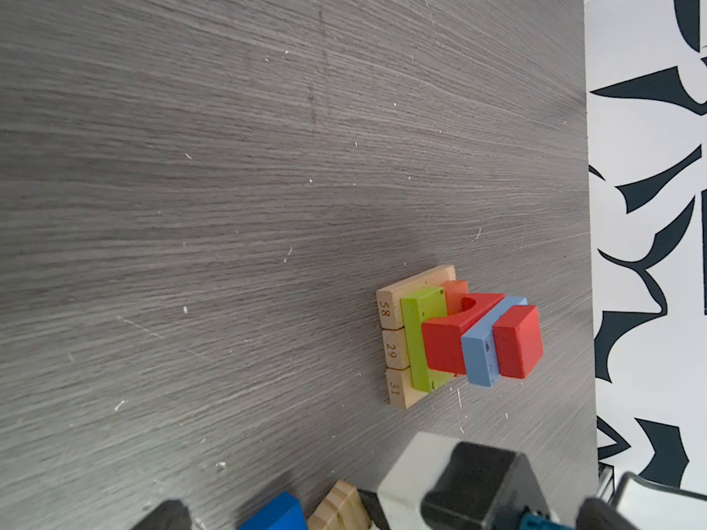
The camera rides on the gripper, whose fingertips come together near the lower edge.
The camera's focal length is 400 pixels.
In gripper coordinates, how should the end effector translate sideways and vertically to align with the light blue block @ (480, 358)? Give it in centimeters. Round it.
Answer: right by 6 centimeters, down by 4 centimeters
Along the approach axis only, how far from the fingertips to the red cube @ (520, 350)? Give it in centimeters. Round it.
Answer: 12 centimeters
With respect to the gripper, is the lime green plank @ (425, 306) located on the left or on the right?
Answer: right
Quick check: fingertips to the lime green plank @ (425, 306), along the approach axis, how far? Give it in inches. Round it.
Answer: 6 inches
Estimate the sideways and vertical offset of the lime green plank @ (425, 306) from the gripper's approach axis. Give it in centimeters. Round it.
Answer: right by 3 centimeters, down by 3 centimeters
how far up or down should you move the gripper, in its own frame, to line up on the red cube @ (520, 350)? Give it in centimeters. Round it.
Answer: down by 3 centimeters
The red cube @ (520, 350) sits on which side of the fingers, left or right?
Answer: right
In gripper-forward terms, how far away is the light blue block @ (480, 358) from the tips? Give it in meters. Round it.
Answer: 0.12 meters
